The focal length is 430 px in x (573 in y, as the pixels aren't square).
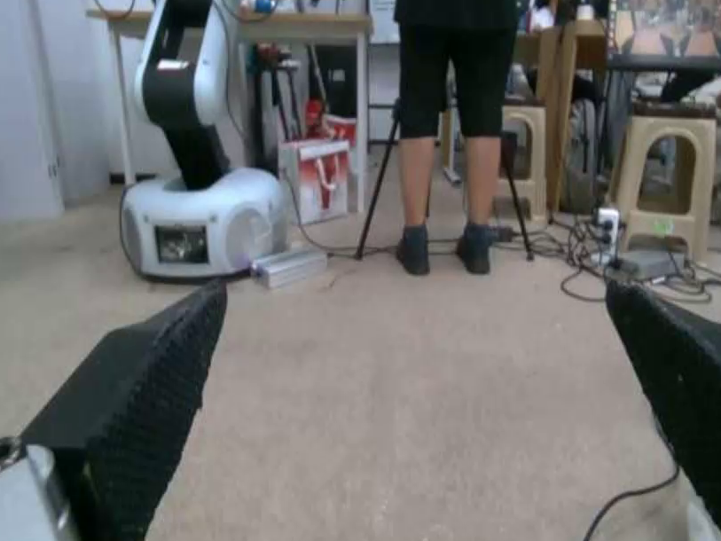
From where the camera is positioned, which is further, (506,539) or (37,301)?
(37,301)

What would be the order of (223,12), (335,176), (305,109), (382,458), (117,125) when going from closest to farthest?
1. (382,458)
2. (223,12)
3. (335,176)
4. (117,125)
5. (305,109)

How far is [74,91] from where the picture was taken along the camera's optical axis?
225.9 centimetres

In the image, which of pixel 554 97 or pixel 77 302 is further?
pixel 554 97

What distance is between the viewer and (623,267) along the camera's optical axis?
4.955 feet

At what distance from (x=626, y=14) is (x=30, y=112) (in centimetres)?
235.5

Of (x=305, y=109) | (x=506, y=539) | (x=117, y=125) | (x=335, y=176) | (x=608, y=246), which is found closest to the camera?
(x=506, y=539)

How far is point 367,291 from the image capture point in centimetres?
136.6

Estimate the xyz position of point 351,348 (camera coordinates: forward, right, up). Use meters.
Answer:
(1.090, -0.020, -0.148)

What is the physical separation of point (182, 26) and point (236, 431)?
0.988 m

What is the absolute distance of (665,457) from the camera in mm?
753

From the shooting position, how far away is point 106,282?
1.426 m

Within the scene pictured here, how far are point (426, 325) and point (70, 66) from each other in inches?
83.29

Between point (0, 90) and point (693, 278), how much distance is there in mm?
2747

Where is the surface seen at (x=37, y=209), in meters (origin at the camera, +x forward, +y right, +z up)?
(2.019, -1.455, 0.204)

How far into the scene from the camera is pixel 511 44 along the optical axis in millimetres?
1316

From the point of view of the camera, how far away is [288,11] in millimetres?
1762

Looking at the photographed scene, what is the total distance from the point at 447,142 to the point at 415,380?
7.455ft

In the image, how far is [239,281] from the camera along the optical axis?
1.452 metres

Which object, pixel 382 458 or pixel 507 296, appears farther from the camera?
pixel 507 296

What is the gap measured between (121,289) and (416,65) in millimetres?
1052

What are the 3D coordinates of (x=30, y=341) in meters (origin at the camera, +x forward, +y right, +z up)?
(1.138, -0.843, -0.137)

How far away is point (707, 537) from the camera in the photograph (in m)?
0.526
